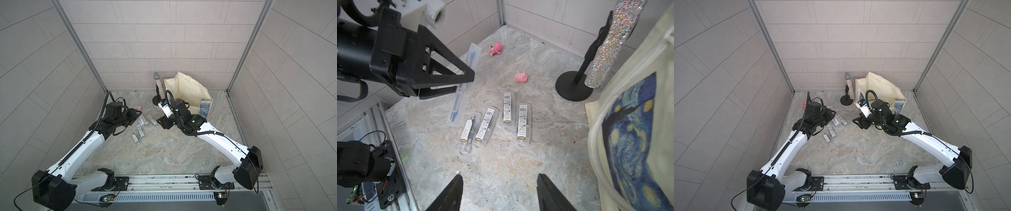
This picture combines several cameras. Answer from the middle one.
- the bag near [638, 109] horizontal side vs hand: right
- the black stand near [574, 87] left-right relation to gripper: right
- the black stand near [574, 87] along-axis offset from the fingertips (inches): 13
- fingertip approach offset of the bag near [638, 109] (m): 0.10
